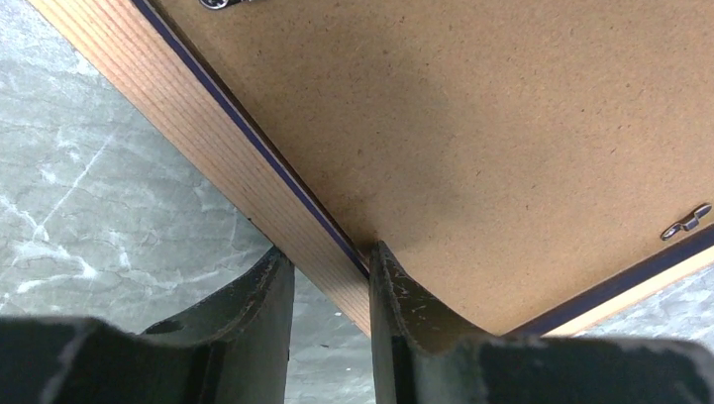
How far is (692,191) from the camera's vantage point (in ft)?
0.595

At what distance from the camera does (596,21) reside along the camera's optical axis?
0.120 meters

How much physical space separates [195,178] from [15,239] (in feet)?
0.181

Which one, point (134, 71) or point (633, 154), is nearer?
point (134, 71)

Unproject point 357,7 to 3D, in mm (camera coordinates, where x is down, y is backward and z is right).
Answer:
(-47, -103, 0)

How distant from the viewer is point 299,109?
0.382ft

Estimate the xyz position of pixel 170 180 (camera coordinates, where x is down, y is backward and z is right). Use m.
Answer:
(-0.006, -0.124, -0.055)

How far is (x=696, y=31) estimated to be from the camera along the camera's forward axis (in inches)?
5.16

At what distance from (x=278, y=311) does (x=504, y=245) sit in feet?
0.353

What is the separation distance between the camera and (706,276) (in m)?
0.246

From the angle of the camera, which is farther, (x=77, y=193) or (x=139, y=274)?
(x=139, y=274)

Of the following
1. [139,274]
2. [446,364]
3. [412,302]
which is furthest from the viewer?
[139,274]

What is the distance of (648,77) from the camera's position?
138mm

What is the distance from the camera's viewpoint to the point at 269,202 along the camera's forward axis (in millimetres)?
124

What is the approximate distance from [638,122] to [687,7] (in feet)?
0.123

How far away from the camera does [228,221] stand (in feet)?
0.454

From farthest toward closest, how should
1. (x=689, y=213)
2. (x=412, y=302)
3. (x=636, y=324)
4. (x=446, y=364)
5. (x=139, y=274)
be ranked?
1. (x=636, y=324)
2. (x=689, y=213)
3. (x=139, y=274)
4. (x=412, y=302)
5. (x=446, y=364)

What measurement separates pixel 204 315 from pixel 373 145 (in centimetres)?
7.0

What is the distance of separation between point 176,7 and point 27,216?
7.6cm

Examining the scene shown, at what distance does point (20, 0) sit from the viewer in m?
0.090

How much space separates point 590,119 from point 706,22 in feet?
0.137

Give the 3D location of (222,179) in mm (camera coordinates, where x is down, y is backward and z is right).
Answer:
(-6, -116, -37)

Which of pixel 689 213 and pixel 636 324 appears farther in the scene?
pixel 636 324
